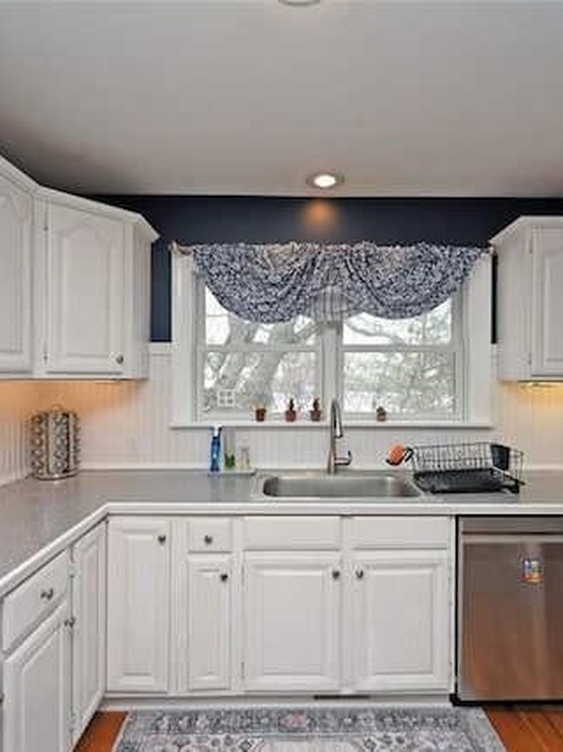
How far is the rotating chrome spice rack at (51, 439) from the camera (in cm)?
242.6
